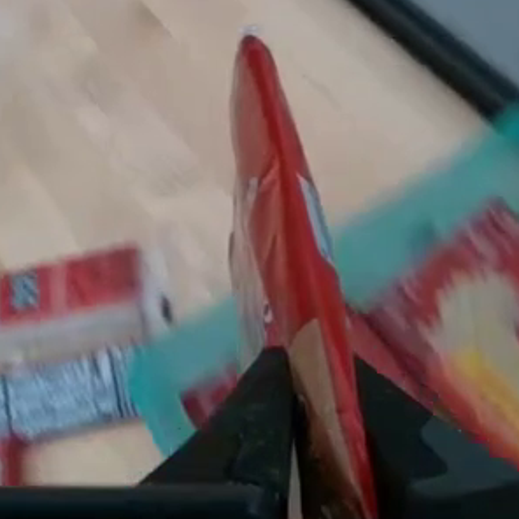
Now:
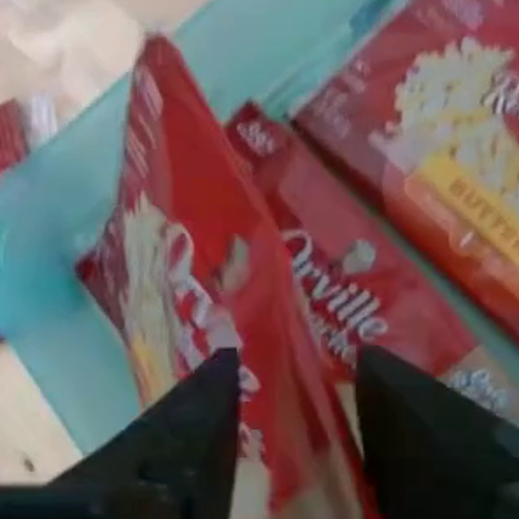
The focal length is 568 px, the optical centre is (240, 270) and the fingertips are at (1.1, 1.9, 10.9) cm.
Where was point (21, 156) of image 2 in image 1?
[135, 289]
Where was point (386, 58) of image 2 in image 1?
[433, 275]
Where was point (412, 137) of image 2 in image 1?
[451, 335]
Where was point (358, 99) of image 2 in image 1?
[412, 302]
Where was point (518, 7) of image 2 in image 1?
out of view
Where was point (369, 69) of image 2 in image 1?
[420, 282]
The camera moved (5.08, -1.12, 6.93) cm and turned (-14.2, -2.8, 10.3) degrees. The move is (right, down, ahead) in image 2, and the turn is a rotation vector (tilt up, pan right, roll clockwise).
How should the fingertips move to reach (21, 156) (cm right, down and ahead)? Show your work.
Match in image 1: (135, 289)
Lens distortion: small
Without the rotation = (135, 289) rotated by (14.2, 2.8, -10.3) degrees = (154, 164)
Shift in x = 154 - 21 = 133 px
Pixels from centre = 154 - 240 = -86 px
Depth = (focal length × move right - pixels from centre × move ahead) / shift = (568 × 5.08 - (-86) × 6.93) / 133 = (2885.44 - (-595.98)) / 133 = 3481.42 / 133 = 26.2 cm
Right of the camera = (x - centre x) × depth / focal length = (21 - 240) × 26.2 / 568 = -10.1 cm
Down from the camera = (y - centre y) × depth / focal length = (156 - 270) × 26.2 / 568 = -5.3 cm
From the fingertips = (right, down, depth) - fingertips = (-10.1, -5.3, 26.2) - (1.1, 1.9, 10.9) = (-11.2, -7.2, 15.3) cm
Would closing now pinch that exact spot? no
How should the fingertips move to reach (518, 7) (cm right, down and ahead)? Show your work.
Match in image 1: out of view, so can't triangulate
Estimated depth ≈ 20.6 cm
Right of the camera = (x - centre x) × depth / focal length = (518 - 240) × 20.6 / 568 = 10.1 cm
Down from the camera = (y - centre y) × depth / focal length = (7 - 270) × 20.6 / 568 = -9.5 cm
From the fingertips = (right, down, depth) - fingertips = (10.1, -9.5, 20.6) - (1.1, 1.9, 10.9) = (9.0, -11.4, 9.7) cm
Would closing now pinch that exact spot? no
